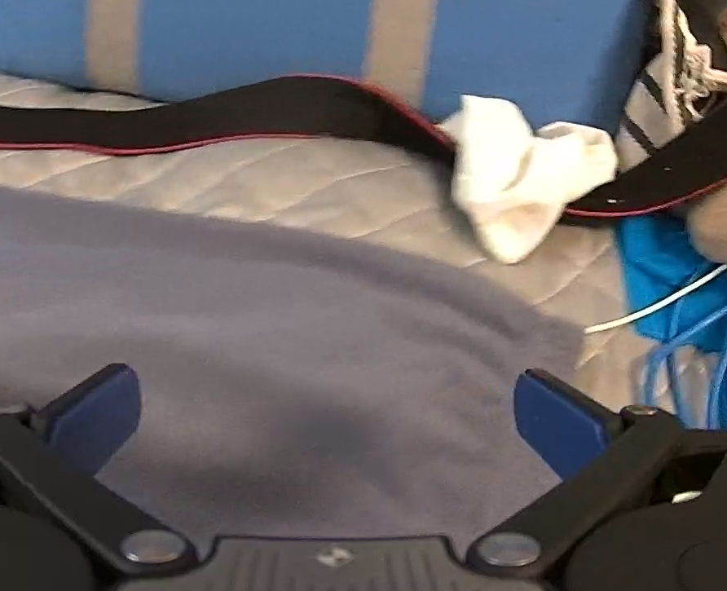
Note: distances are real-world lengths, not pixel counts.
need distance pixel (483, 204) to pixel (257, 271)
About 13.8 cm
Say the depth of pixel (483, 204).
About 35.0 cm
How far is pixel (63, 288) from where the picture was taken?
About 29.7 cm
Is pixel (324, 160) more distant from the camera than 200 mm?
Yes
